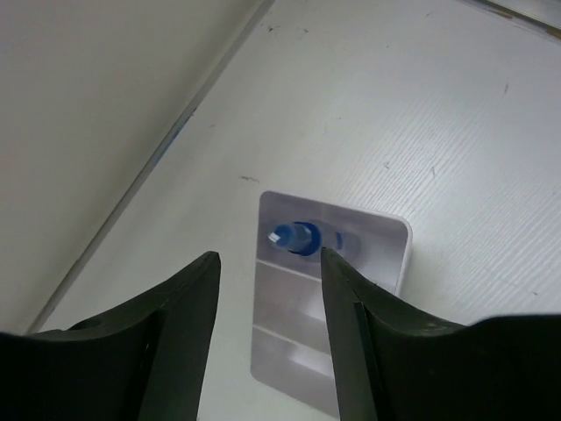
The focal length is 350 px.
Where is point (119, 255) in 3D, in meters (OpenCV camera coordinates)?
(-0.208, 0.055, 0.442)

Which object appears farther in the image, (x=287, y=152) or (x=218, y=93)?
(x=218, y=93)

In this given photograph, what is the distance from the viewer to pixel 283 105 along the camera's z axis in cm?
38.0

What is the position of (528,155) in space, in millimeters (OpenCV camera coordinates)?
(205, -48, 285)

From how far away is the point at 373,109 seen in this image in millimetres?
341

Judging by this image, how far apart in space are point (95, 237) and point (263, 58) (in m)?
0.323

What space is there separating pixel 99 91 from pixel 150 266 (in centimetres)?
20.3

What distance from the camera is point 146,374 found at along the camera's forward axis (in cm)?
7.0

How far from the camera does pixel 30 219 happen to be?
392mm

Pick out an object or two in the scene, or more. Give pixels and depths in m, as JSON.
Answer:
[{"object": "blue-capped bottle", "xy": [297, 237], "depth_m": 0.211}]

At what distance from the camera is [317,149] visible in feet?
1.174

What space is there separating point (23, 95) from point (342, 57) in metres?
0.306

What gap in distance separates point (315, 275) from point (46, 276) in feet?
1.379

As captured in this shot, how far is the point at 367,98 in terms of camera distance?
344mm

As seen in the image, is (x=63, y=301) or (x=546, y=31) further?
(x=63, y=301)

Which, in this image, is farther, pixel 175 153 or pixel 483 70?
pixel 175 153

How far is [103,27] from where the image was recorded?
0.320 meters

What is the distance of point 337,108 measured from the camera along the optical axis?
356 millimetres
